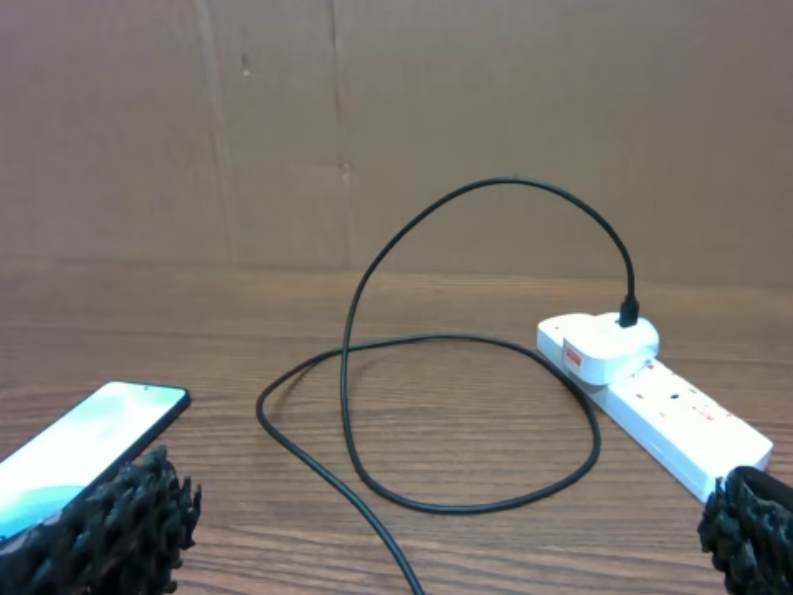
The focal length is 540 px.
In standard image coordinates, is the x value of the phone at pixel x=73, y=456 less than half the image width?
yes

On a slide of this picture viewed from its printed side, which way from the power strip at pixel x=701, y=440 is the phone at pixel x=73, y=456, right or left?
left

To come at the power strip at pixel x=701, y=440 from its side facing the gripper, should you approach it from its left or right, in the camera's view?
left

